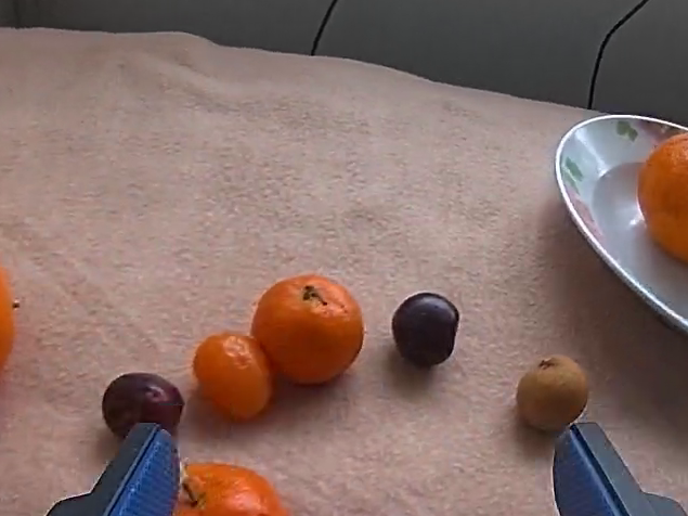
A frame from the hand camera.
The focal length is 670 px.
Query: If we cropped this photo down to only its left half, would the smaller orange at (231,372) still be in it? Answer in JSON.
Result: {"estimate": "yes"}
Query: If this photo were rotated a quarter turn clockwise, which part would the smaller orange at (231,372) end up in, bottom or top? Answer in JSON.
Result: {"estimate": "top"}
